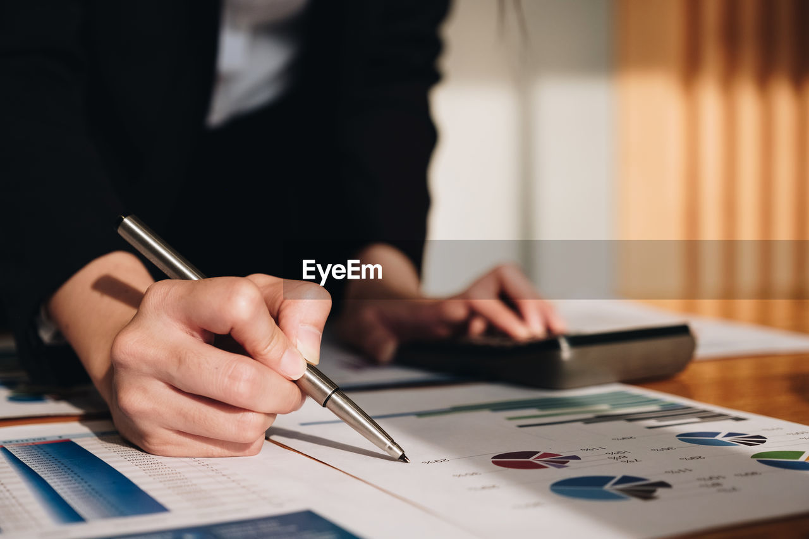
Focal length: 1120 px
Prompt: Estimate the silver pen at (311, 373)'s real width, not how big it looks in the image. [cm] Digits only.
Response: 0.9

Prompt: If you measured the silver pen at (311, 373) with a tape, what would you get along its longest side (cm)? Digits only.
Response: 15.3

Prompt: Measure longest side of the black calculator. [cm] Digits only.
Response: 15.6

Prompt: depth from camera for the black calculator
[cm] Digits only.
Response: 56.2

